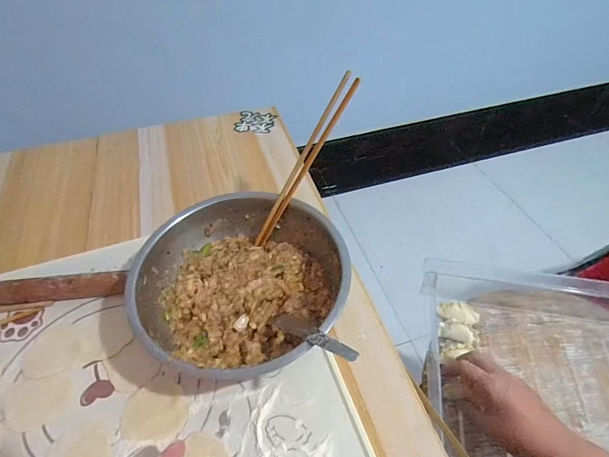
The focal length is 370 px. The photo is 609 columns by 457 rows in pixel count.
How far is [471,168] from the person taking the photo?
4.464ft

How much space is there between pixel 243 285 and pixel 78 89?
1149 mm

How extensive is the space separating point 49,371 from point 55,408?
45mm

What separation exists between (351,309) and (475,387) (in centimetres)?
15.8

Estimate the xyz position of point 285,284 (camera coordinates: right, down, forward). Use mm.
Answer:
(-22, 66, 437)

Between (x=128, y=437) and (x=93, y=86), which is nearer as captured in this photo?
(x=128, y=437)

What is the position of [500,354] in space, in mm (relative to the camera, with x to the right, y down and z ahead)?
(268, 172, 504)

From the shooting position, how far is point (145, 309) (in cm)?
40.0

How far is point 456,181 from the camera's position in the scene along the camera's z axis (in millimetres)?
1367

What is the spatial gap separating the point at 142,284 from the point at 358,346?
251 millimetres

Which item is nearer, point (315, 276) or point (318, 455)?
point (318, 455)

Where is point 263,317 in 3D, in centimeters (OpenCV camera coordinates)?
(-4.8, 10.3, 42.4)

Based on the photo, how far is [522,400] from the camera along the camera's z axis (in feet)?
1.240

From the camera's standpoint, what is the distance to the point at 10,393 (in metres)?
0.390

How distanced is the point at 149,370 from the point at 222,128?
0.475 meters

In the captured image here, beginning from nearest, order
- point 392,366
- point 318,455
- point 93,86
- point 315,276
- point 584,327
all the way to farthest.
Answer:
1. point 318,455
2. point 392,366
3. point 315,276
4. point 584,327
5. point 93,86

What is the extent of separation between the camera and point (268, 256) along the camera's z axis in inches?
18.22

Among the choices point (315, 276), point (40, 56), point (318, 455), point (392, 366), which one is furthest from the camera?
point (40, 56)

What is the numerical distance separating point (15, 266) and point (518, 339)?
0.687m

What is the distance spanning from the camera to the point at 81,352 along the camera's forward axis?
416 mm

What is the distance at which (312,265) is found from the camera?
0.459 m

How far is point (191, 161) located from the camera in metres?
0.645

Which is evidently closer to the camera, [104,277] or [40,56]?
[104,277]
